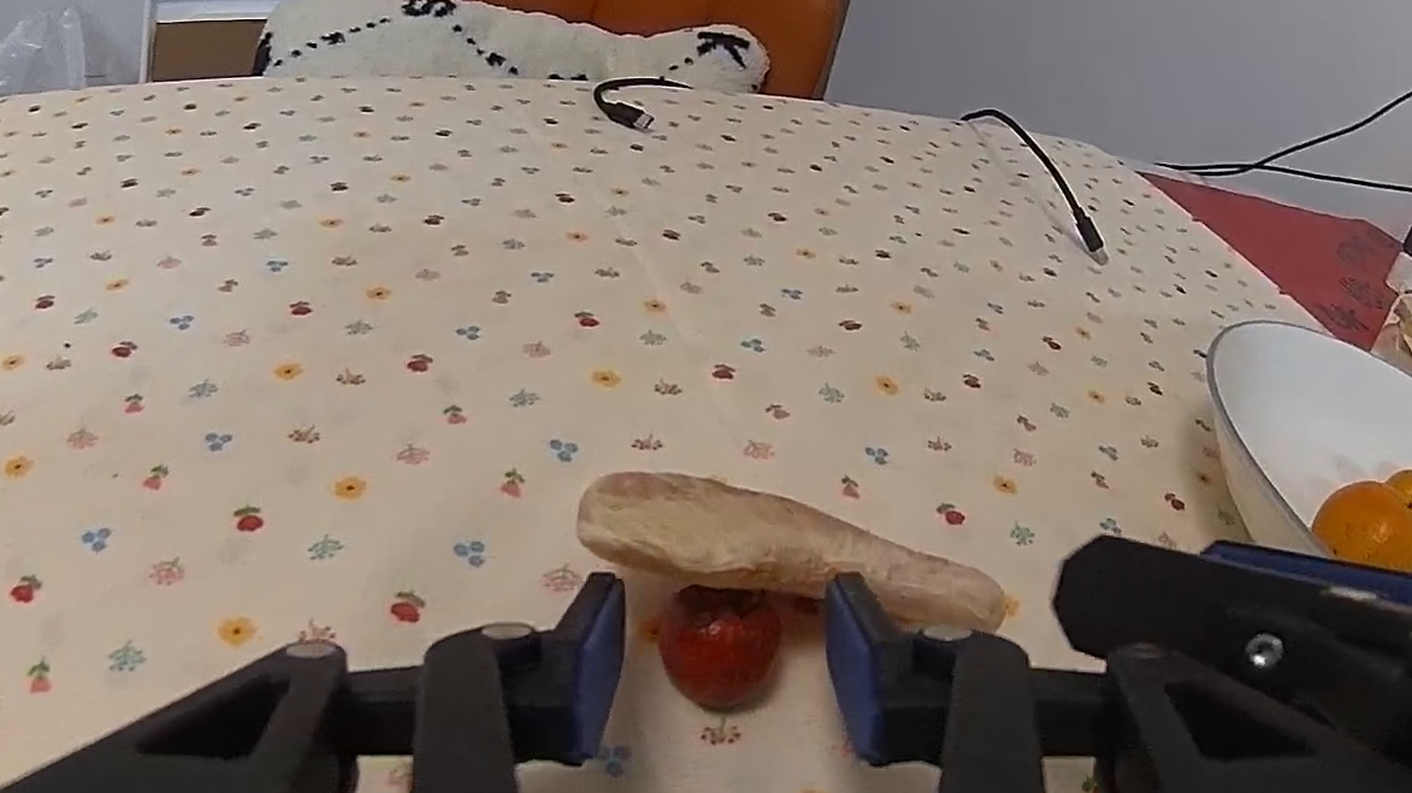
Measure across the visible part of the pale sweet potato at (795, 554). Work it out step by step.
Physical size ≈ 1.8 cm
Edges: (788, 597), (805, 504)
Size in the image = √((805 - 788)² + (597 - 504)²) = 95 px
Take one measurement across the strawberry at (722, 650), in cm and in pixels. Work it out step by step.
Physical size ≈ 2.4 cm
Edges: (657, 644), (778, 656)
Size in the image = √((778 - 657)² + (656 - 644)²) = 122 px
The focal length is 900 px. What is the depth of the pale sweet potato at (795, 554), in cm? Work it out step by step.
Distance from the camera = focal length × physical size / size in the image = 900 × 1.8 / 95 = 17.1 cm
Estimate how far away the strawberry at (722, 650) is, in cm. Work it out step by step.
Distance from the camera = focal length × physical size / size in the image = 900 × 2.4 / 122 = 17.7 cm
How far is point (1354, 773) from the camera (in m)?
0.060
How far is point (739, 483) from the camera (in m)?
0.230
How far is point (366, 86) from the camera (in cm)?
40.7
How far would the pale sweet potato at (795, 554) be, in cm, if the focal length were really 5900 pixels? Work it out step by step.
Distance from the camera = focal length × physical size / size in the image = 5900 × 1.8 / 95 = 111.8 cm
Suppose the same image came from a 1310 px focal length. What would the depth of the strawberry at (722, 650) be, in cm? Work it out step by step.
Distance from the camera = focal length × physical size / size in the image = 1310 × 2.4 / 122 = 25.8 cm
